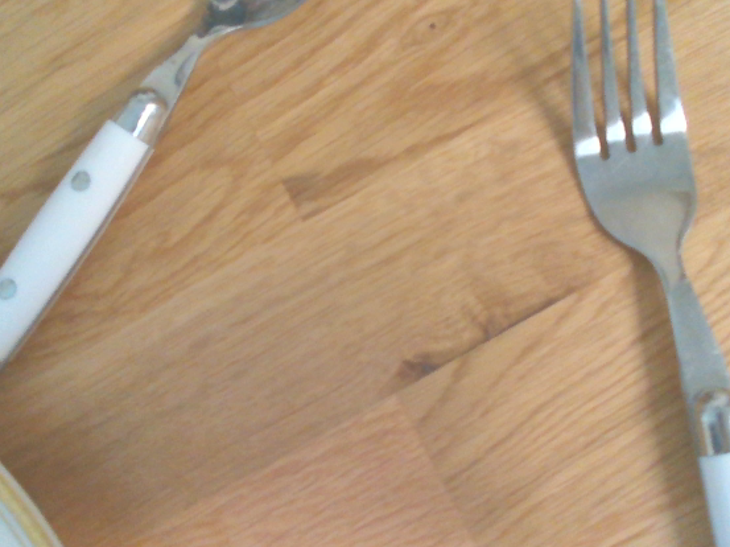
So how far is pixel (570, 465) from pixel (643, 45) in mm?
Around 107 millimeters.
More than 400 millimeters between the camera and pixel (643, 45)?
No
Work out how far pixel (570, 465) is from the camera's viewpoint. Measure in mm.
The camera is 196 millimeters from pixel (570, 465).
Tell me if pixel (601, 99) is beyond 500 millimeters from the camera.
No
